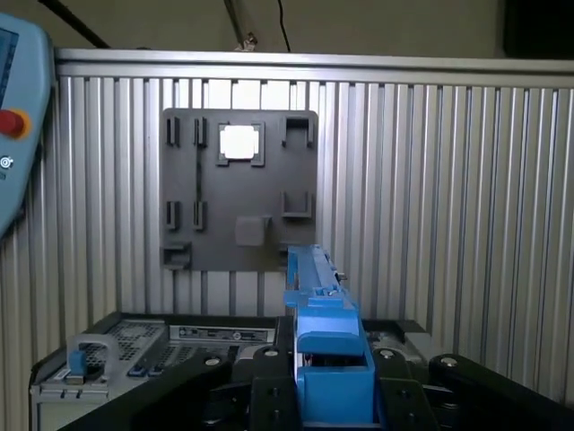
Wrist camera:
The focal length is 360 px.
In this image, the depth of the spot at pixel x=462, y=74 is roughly 483 millimeters.
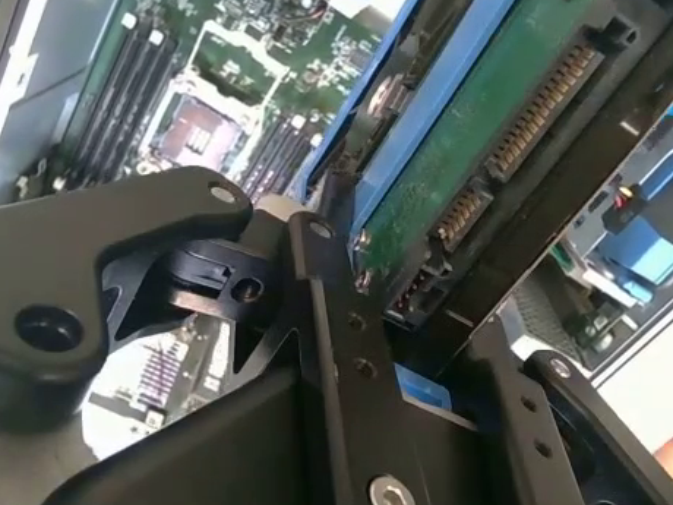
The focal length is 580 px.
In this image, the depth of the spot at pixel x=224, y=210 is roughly 107 millimeters.
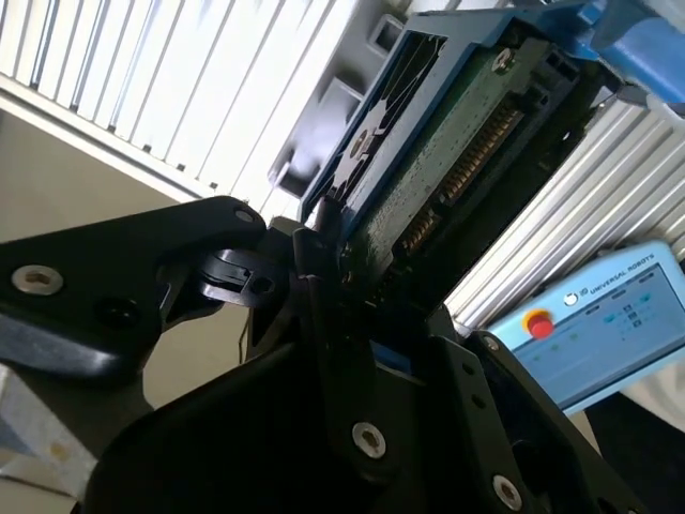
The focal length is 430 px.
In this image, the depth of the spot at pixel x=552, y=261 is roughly 530 millimeters.
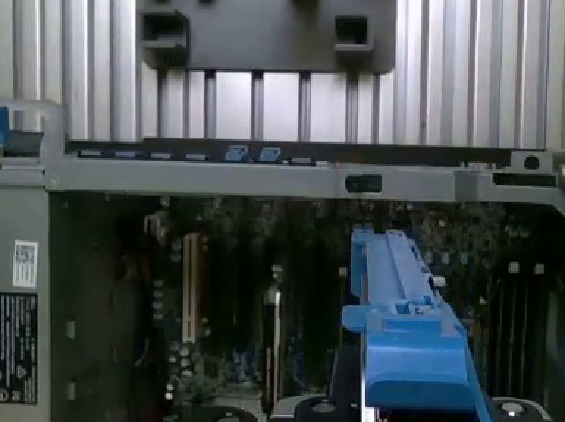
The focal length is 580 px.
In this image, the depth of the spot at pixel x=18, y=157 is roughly 338 millimeters.
